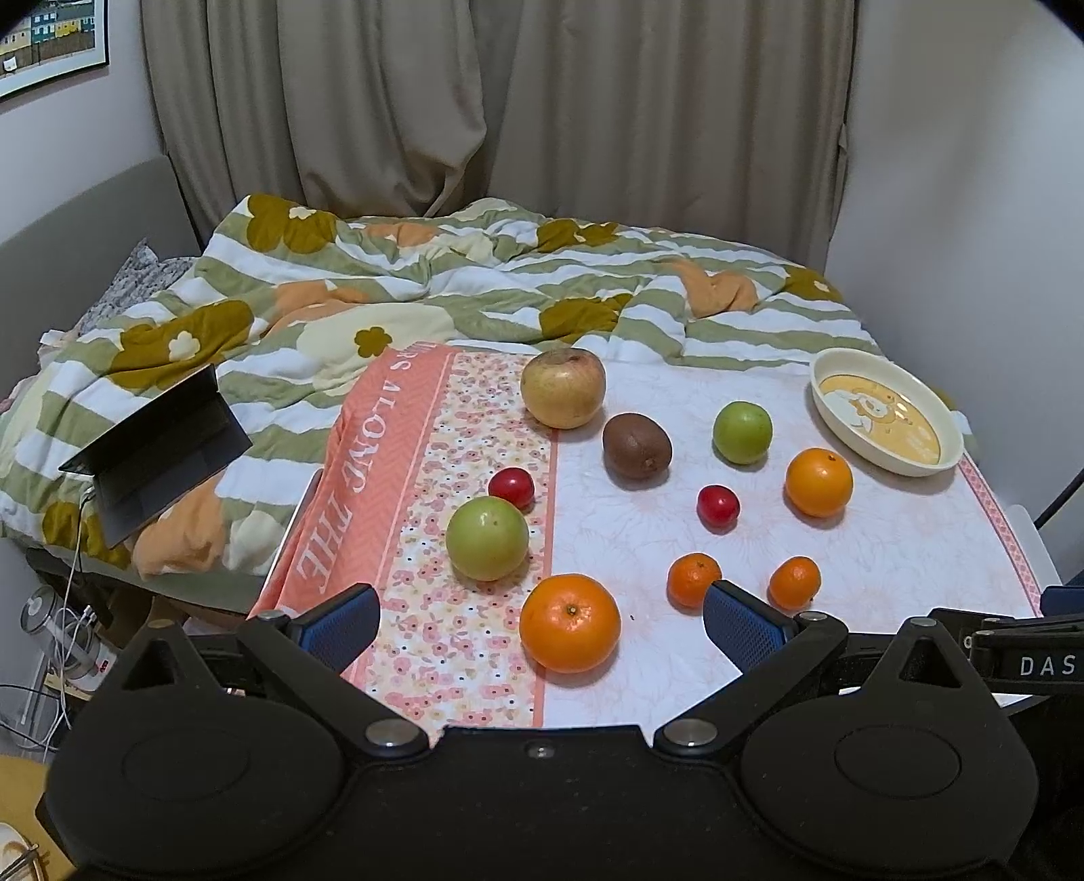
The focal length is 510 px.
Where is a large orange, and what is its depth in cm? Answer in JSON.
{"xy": [570, 619], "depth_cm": 26.7}
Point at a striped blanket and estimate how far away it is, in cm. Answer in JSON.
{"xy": [295, 295], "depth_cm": 90.6}
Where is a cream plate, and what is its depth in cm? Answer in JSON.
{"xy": [833, 362], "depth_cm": 50.7}
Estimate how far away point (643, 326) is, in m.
0.84
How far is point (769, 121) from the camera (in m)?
1.17
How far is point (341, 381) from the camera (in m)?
0.80
